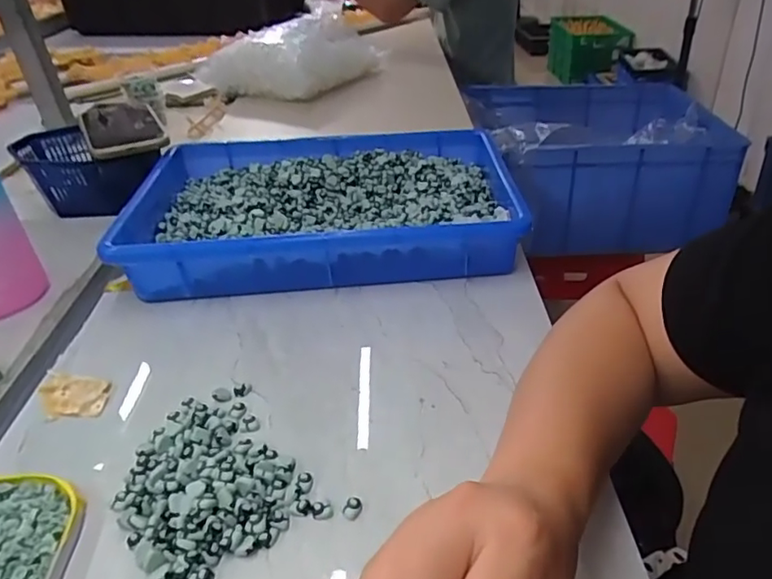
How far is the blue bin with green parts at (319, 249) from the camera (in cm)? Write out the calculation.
Opposite edges: (97, 247), (531, 215)
Actual size ≈ 45.5 cm
Apparent size = √((531 - 97)² + (247 - 215)²) = 435 px
Focal length ≈ 570 px
Distance = focal length × actual size / apparent size = 570 × 45.5 / 435 = 59.6 cm
